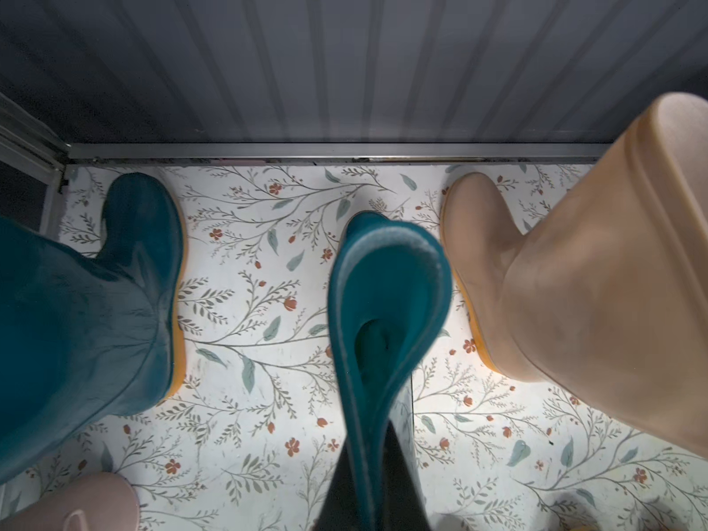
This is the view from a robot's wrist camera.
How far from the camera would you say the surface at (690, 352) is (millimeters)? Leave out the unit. 129
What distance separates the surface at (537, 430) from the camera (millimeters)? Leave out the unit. 346
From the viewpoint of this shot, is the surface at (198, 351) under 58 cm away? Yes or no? Yes
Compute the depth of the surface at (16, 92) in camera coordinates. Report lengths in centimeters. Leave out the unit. 35
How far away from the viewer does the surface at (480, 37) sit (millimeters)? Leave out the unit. 291
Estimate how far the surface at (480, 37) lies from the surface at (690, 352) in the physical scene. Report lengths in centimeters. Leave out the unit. 30
